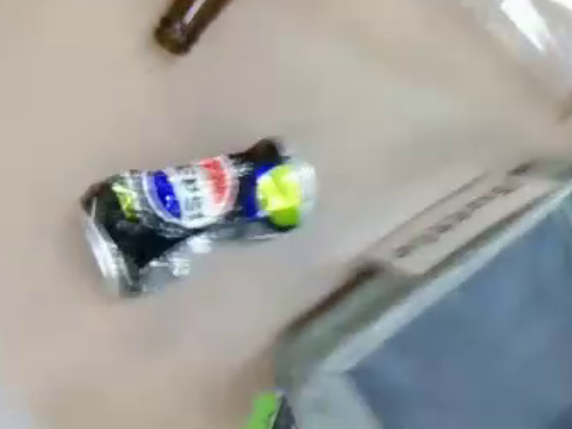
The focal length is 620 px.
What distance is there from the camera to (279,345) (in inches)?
15.02

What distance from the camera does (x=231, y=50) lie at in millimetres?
396

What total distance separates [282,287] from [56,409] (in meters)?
0.162

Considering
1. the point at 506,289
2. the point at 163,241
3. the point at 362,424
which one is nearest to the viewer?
the point at 163,241

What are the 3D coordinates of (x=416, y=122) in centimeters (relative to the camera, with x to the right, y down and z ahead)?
(9.0, -6.4, 41.9)

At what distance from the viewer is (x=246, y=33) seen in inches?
15.72

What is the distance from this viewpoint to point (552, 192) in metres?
0.341

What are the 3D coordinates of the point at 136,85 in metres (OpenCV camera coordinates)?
(-0.096, -0.082, 0.380)

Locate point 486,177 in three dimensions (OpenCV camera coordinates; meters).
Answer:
(0.140, -0.027, 0.414)

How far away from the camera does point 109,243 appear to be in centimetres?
31.5

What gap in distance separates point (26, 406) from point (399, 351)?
241mm

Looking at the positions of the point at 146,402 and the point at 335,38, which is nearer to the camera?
the point at 146,402

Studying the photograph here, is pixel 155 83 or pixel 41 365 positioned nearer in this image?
pixel 41 365

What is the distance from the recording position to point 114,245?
0.318 m

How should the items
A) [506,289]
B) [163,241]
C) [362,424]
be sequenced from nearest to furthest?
[163,241]
[362,424]
[506,289]

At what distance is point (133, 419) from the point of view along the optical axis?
357 millimetres

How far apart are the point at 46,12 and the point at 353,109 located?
217 millimetres

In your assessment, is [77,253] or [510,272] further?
[510,272]

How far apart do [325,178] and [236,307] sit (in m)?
0.101

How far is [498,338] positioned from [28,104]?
0.352 m

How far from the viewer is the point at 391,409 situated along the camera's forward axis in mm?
383

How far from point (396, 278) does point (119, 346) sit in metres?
0.171

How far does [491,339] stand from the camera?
1.332ft
